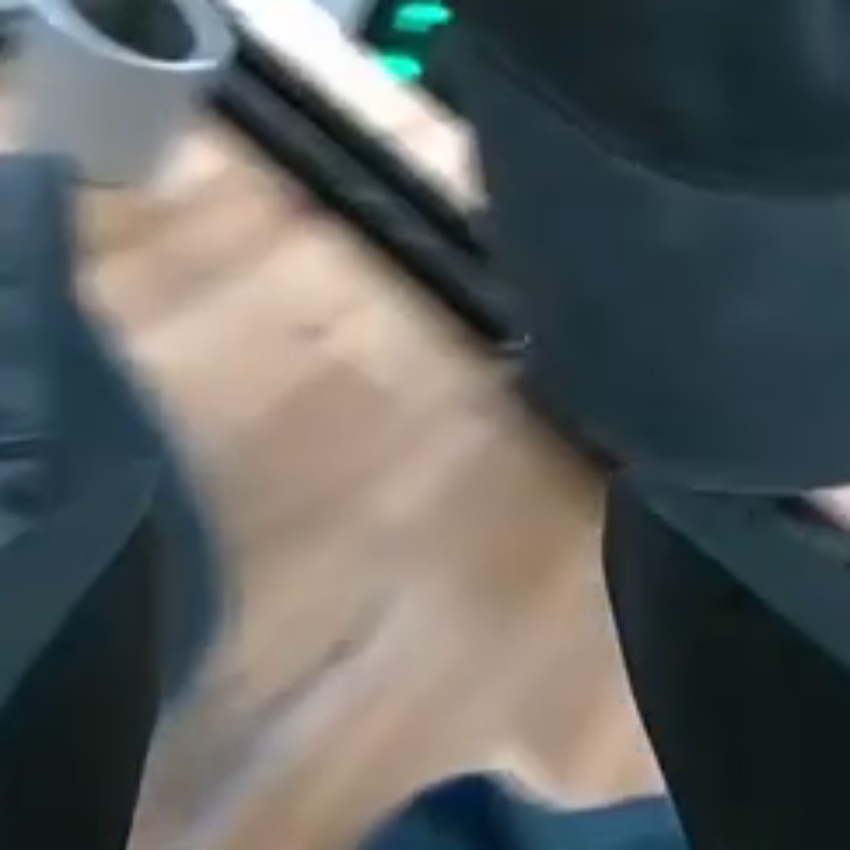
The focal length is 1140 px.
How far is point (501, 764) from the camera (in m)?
0.45
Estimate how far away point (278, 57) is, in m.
0.76
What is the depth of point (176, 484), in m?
0.36
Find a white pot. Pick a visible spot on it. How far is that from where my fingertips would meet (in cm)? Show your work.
Where the fingertips would meet: at (414, 527), depth ≈ 11.0 cm
White pot: at (110, 103), depth ≈ 55.1 cm
Ahead = object depth - fingertip depth = 55.1 - 11.0 = 44.1 cm
Right of the fingertips ≈ -10.7 cm
Down from the fingertips ≈ -12.9 cm
Straight-line distance = √(ahead² + right² + down²) = √(44.1² + (-10.7)² + (-12.9)²) = 47.2 cm
